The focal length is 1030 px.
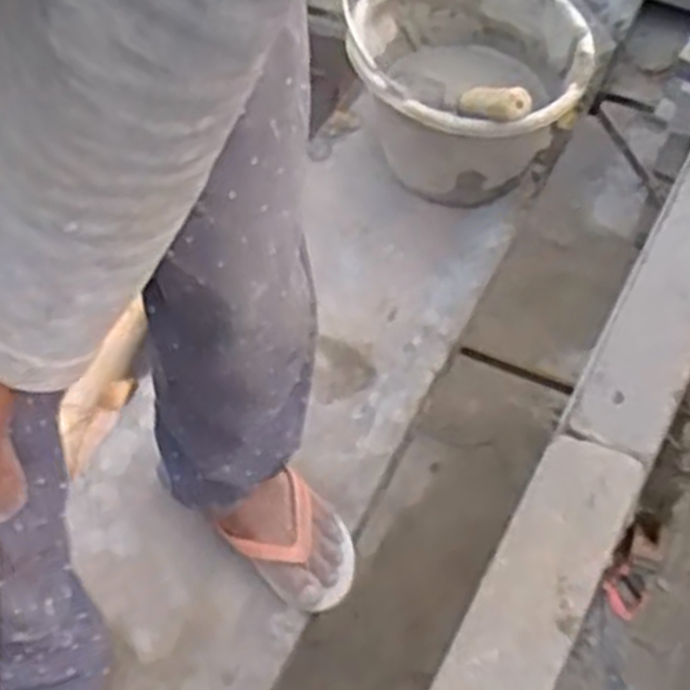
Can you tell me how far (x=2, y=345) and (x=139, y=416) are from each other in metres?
0.747

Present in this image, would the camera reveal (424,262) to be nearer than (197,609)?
No

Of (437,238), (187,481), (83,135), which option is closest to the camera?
(83,135)

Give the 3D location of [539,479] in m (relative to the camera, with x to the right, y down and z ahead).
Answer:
(0.157, 0.109, 0.831)

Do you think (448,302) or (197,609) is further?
(448,302)

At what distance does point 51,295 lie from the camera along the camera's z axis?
0.446m

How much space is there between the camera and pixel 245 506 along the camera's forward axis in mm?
1061

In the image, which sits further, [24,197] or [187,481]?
[187,481]

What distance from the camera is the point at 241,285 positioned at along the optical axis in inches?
25.84

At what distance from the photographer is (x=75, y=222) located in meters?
0.421

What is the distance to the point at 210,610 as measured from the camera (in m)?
1.053

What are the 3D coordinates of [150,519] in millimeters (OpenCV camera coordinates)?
(-212, 191, 1113)

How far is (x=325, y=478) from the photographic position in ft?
3.714

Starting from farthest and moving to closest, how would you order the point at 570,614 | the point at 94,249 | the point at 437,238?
the point at 437,238 → the point at 570,614 → the point at 94,249

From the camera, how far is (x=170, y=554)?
1.092 m

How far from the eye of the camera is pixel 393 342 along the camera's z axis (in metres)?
1.234

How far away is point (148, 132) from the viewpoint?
0.388 metres

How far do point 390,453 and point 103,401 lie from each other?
392mm

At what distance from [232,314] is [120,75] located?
304 millimetres

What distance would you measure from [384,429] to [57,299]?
2.515 ft

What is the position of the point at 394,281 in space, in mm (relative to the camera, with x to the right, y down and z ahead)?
(61, -78, 1280)

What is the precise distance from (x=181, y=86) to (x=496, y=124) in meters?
0.824

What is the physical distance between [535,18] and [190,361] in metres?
0.771
